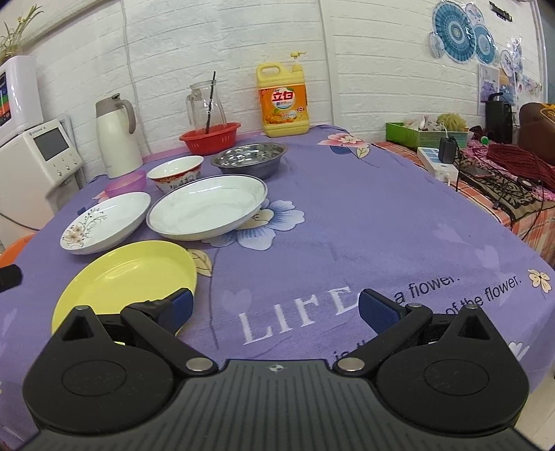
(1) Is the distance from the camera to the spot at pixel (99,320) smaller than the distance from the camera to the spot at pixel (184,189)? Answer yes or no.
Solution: yes
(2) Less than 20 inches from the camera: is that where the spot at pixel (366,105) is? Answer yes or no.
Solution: no
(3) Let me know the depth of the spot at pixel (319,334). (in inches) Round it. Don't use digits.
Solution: seven inches
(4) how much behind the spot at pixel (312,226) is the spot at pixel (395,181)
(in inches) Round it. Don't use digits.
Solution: three inches
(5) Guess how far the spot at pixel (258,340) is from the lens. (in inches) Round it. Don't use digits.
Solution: seven inches
